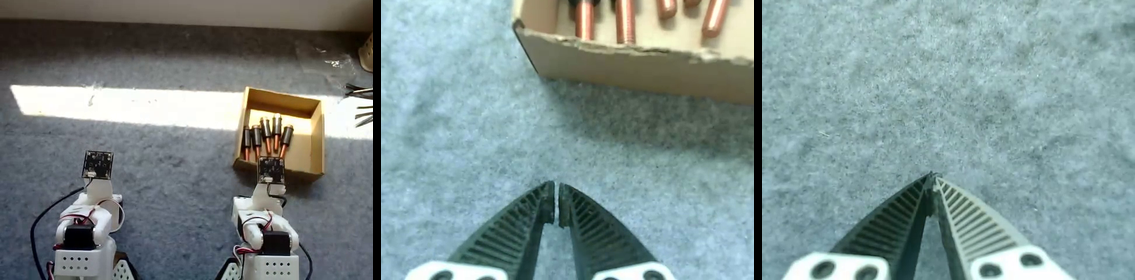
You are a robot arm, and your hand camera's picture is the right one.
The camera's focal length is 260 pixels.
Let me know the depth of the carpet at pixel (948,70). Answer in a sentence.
The carpet at pixel (948,70) lies at roughly 14 centimetres from the camera.
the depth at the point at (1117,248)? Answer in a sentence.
In camera coordinates, the point at (1117,248) has a depth of 13 centimetres.
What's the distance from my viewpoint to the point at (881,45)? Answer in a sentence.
From the lens, the point at (881,45) is about 15 centimetres away.
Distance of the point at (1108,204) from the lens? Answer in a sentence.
Along the camera's viewing axis, the point at (1108,204) is 13 centimetres out.
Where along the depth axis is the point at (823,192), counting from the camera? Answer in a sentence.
The camera sees the point at (823,192) at a depth of 14 centimetres.
